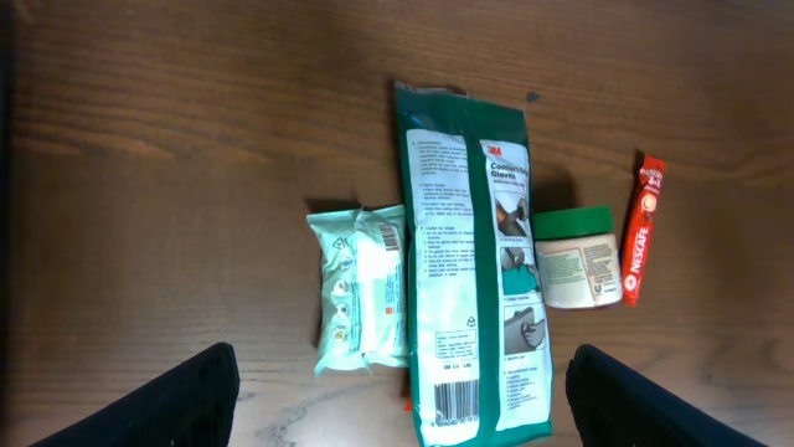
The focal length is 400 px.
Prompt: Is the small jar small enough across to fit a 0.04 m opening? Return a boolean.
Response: false

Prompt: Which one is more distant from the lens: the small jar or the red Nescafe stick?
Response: red Nescafe stick

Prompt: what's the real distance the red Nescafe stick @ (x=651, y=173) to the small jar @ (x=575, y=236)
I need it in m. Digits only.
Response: 0.161

